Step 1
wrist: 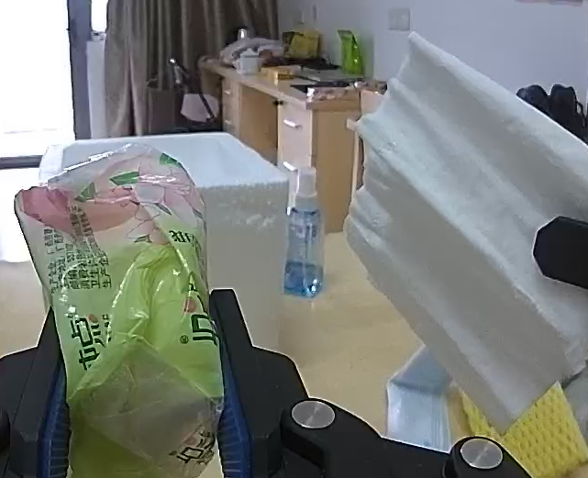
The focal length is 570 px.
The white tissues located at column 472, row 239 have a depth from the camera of 0.2 m.
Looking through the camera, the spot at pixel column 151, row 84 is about 3.4 m away.
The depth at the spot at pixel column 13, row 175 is 3.4 m.
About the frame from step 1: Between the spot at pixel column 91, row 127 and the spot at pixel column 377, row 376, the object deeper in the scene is the spot at pixel column 91, row 127.
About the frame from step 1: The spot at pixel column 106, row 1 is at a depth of 3.4 m.
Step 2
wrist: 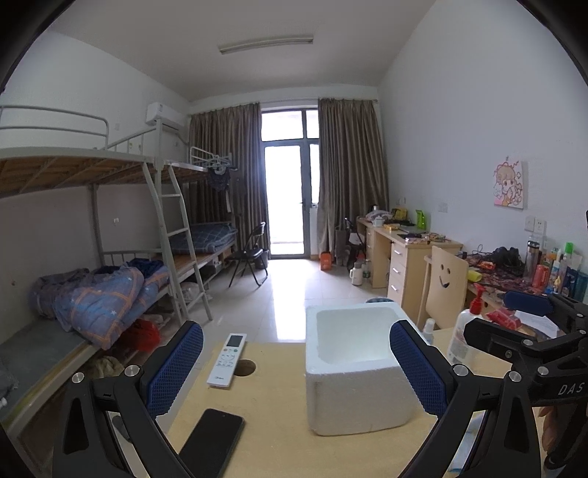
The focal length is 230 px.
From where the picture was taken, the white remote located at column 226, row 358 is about 0.5 m away.
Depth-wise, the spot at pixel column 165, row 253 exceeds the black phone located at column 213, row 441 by 1.3 m.
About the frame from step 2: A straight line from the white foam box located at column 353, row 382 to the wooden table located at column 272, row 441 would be 0.2 m long.
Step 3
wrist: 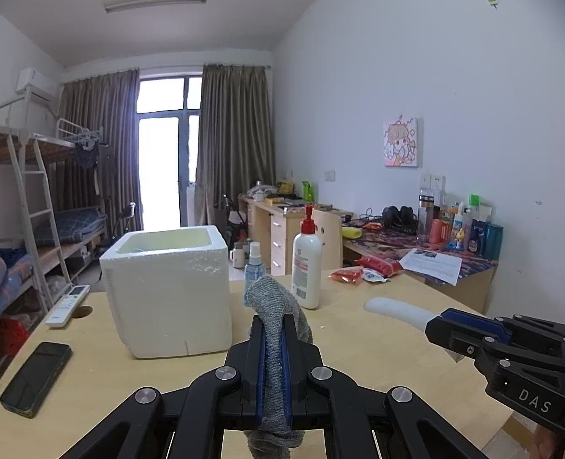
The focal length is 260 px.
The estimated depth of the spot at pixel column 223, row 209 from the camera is 3.4 m.
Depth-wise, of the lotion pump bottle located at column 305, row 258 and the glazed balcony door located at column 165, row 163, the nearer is the lotion pump bottle.
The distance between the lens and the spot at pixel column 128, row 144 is 3.0 m.
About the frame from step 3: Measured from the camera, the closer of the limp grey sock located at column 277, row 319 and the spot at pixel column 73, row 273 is the limp grey sock located at column 277, row 319.
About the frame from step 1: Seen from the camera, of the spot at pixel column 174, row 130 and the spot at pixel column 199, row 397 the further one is the spot at pixel column 174, row 130.
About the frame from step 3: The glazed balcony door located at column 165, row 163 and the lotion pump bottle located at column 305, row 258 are 3.6 m apart.
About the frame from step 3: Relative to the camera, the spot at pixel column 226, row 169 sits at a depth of 3.6 m.
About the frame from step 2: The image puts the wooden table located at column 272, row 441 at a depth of 0.3 m.
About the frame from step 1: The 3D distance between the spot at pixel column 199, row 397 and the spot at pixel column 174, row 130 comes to 3.3 m.
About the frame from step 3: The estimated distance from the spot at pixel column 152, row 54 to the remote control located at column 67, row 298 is 4.0 m.
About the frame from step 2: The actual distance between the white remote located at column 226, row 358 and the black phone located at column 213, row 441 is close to 0.2 m.
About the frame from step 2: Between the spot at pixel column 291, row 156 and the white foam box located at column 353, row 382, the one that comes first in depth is the white foam box located at column 353, row 382.
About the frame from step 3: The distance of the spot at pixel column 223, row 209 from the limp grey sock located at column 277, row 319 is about 3.3 m.
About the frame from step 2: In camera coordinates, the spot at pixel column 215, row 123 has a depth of 3.2 m.
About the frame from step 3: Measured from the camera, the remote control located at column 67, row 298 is 0.4 m away.
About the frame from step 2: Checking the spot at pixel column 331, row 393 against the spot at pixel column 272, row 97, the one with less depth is the spot at pixel column 331, row 393.
